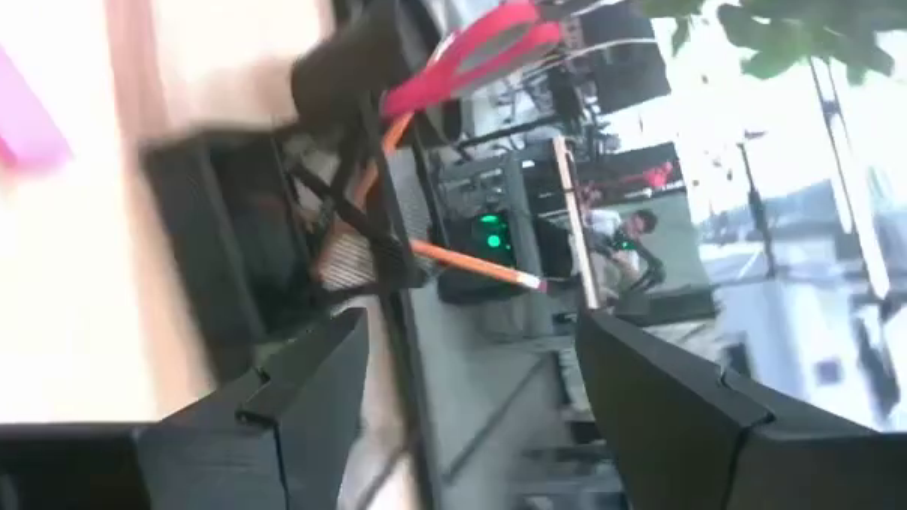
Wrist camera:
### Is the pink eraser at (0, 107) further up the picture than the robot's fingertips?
Yes.

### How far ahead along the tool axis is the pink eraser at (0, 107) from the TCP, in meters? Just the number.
0.084

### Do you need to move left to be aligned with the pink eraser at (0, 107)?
Yes.

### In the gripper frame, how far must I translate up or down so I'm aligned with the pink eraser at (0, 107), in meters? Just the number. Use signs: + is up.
0.041

